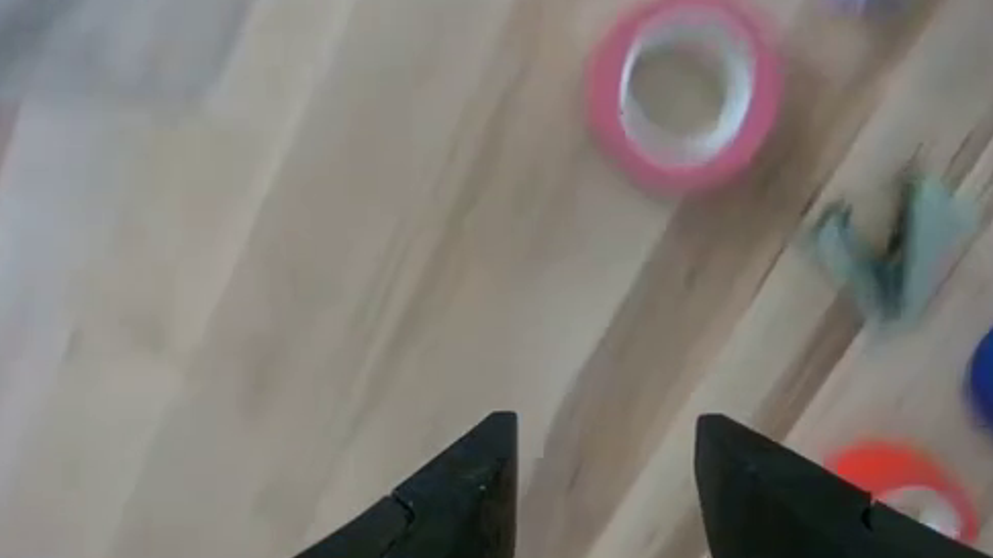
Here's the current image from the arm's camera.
wrist-cam end effector alignment to the red tape roll near (695,19):
Right 37 millimetres and up 81 millimetres.
